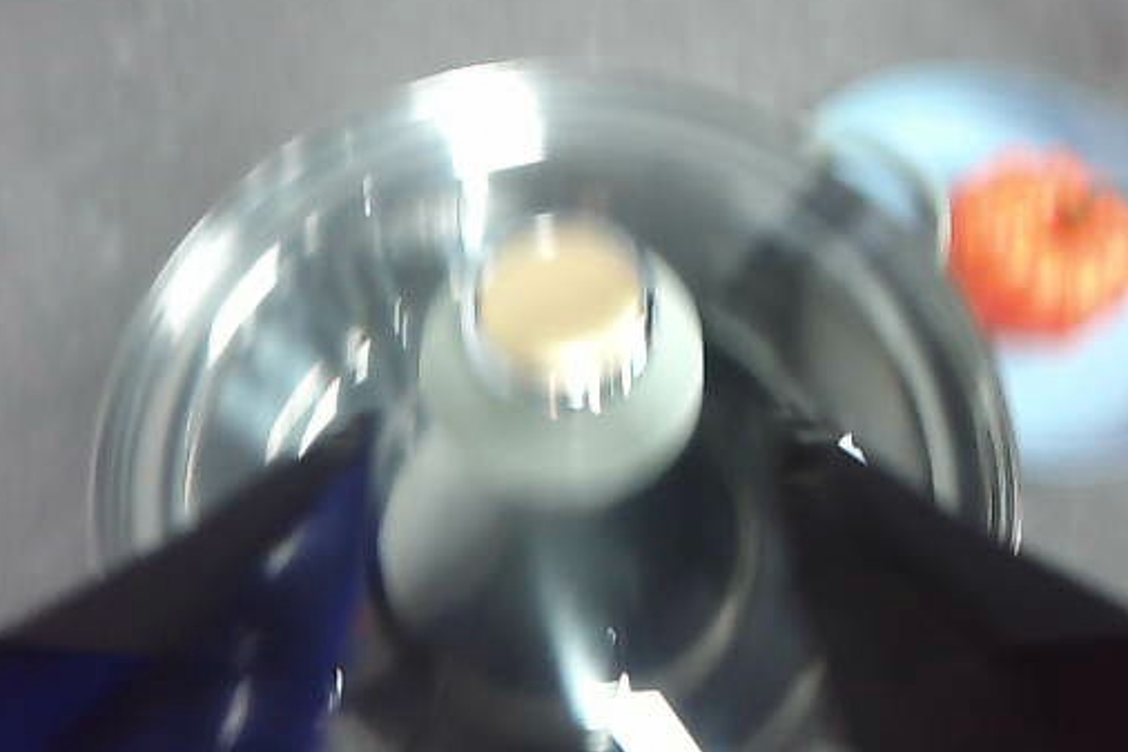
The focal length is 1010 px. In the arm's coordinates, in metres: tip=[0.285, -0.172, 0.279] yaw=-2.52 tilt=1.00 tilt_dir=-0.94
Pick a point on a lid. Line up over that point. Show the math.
Lid: at (576, 288)
Spot straight below the gripper: below the picture
Error right in the picture ~ -0.001 m
Error up in the picture ~ 0.069 m
Picture right, in the arm's axes = (cos(yaw), sin(yaw)) = (cos(-2.52), sin(-2.52)) = (-0.813, -0.582)
Picture up, in the arm's axes = (-sin(yaw), cos(yaw)) = (0.582, -0.813)
Move = error right * picture right + error up * picture up = -0.001 * (-0.813, -0.582) + 0.069 * (0.582, -0.813) = (0.041, -0.056) m
New position = tip + move = (0.285, -0.172) + (0.041, -0.056) = (0.326, -0.228) m
Length of the move = sqrt(0.041**2 + (-0.056)**2) = 0.069 m
Lined up before moving (within 0.02 m)? 0.069 >= 0.02, so no
